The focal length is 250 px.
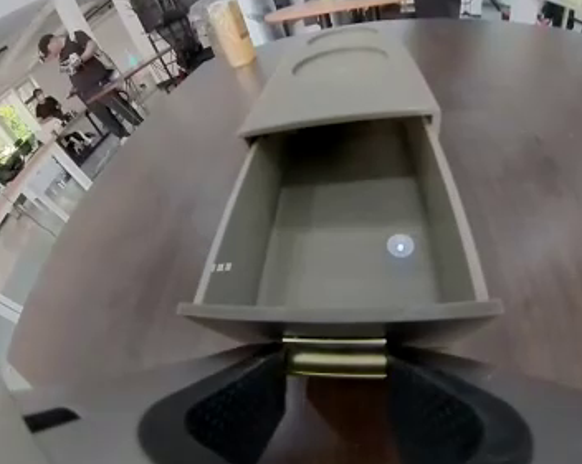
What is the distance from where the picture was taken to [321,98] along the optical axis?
5.14 inches

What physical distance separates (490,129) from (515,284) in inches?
6.24

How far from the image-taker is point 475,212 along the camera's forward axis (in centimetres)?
14.1

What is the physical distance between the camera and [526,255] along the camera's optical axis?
0.370ft

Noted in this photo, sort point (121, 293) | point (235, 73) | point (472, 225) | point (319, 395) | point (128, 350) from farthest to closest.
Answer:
point (235, 73) → point (121, 293) → point (128, 350) → point (472, 225) → point (319, 395)

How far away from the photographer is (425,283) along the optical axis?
0.105 m

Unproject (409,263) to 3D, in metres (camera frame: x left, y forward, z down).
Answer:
(-0.057, 0.112, 0.016)

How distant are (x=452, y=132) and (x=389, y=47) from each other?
9.8cm

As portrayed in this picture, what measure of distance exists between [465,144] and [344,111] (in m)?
0.138

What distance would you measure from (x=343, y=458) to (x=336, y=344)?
0.067 m

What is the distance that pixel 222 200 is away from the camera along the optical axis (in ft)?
0.743

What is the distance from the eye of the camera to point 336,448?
3.84 inches

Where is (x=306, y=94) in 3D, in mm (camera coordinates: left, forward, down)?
(-8, 138, -82)

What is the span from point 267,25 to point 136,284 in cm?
265.6

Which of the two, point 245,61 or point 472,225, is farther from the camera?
point 245,61

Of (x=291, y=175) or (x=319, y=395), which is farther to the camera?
(x=291, y=175)

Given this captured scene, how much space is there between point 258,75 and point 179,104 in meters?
0.168

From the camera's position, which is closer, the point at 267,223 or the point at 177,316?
the point at 267,223

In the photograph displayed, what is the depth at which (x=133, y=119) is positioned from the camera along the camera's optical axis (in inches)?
100.53

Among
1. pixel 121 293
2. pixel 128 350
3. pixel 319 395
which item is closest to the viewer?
pixel 319 395

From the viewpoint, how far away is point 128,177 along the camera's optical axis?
0.327 meters

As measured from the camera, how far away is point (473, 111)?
7.85 inches

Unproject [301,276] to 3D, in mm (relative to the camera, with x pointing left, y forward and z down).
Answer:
(-5, 126, 23)
